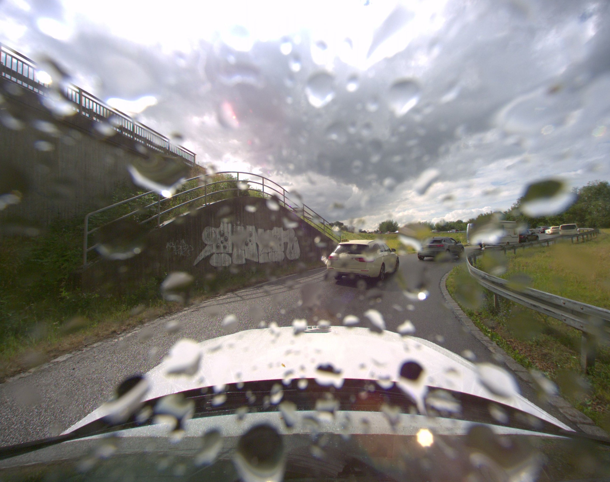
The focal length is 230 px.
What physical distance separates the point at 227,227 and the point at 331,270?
5042 millimetres

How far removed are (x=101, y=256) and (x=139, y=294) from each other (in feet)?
4.40

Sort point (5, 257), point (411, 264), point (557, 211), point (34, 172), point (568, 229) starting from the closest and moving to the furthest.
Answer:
point (5, 257) → point (34, 172) → point (411, 264) → point (568, 229) → point (557, 211)

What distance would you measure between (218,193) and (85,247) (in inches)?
259

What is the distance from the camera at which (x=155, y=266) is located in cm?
691

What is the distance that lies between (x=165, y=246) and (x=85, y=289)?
7.45 ft

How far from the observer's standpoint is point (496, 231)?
2072cm

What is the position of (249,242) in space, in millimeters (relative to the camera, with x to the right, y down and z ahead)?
(-2884, 146, 11070)

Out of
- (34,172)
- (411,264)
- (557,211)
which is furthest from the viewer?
(557,211)

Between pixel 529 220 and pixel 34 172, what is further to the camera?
pixel 529 220

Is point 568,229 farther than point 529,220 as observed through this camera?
No

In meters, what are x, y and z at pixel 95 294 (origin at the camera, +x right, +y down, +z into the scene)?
(-4.93, 1.25, 5.28)

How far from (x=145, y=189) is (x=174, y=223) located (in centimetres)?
316

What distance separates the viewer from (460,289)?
6.78 meters

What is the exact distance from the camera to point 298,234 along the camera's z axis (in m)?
14.5

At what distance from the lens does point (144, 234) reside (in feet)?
22.5

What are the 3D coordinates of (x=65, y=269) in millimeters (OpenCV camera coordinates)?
(-6109, 747, 5721)

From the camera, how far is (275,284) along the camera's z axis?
7.70 metres

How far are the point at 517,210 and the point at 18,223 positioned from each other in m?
94.4

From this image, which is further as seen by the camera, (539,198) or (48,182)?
(539,198)

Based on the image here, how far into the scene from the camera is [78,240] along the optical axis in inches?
243

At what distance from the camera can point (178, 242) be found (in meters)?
7.73

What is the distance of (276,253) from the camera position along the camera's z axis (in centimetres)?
1269
